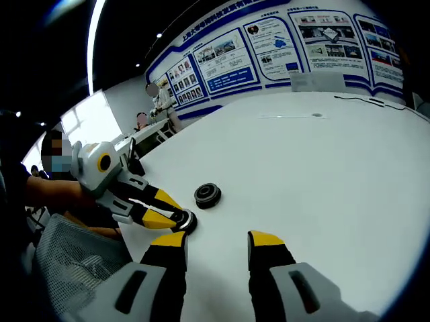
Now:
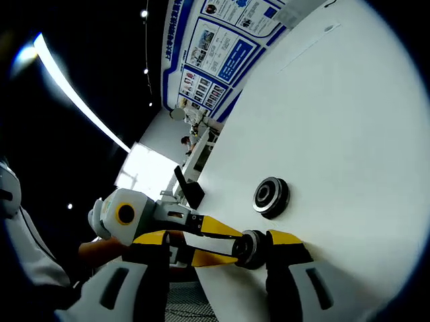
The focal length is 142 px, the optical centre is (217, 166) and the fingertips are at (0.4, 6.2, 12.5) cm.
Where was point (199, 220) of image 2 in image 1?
[154, 190]
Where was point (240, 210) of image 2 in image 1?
[178, 193]
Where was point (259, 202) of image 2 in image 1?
[199, 194]
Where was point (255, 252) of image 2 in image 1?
[188, 224]
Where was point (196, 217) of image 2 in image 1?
[152, 187]
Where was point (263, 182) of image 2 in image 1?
[207, 184]
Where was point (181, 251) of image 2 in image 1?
[135, 208]
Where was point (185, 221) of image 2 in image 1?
[143, 188]
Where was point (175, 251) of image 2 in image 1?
[130, 206]
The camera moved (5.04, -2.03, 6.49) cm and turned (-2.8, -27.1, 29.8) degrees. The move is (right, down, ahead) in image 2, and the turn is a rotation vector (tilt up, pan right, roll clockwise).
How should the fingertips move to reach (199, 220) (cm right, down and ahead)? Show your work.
In image 1: (154, 190)
Lens distortion: small
Without the rotation = (154, 190) rotated by (2.8, 27.1, -29.8) degrees = (239, 191)
Parallax in x = 239 - 199 = 40 px
Pixels from centre = 239 - 217 = 22 px
Depth = (focal length * move right - pixels from centre * move ahead) / parallax = (142 * 5.04 - 22 * 6.49) / 40 = (715.68 - 142.78) / 40 = 572.9 / 40 = 14.3 cm
Right of the camera ≈ -2.0 cm
Down from the camera ≈ 5.8 cm
Offset = (right, down, depth) - fingertips = (-2.0, 5.8, 14.3) - (0.4, 6.2, 12.5) = (-2.4, -0.4, 1.8) cm
Between the fingers? no
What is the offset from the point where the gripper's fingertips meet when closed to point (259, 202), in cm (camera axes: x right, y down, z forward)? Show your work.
In image 1: (199, 194)
Lens distortion: small
Without the rotation = (199, 194) rotated by (2.8, 27.1, -29.8) degrees = (281, 176)
Parallax in y = 176 - 202 = -26 px
Pixels from centre = 176 - 166 = 10 px
Depth = (focal length * move down - pixels from centre * move ahead) / parallax = (142 * (-2.03) - 10 * 6.49) / (-26) = (-288.26 - 64.9) / (-26) = -353.16 / (-26) = 13.6 cm
Right of the camera ≈ 4.2 cm
Down from the camera ≈ 3.6 cm
Offset = (right, down, depth) - fingertips = (4.2, 3.6, 13.6) - (0.4, 6.2, 12.5) = (3.8, -2.6, 1.1) cm
Between the fingers? no
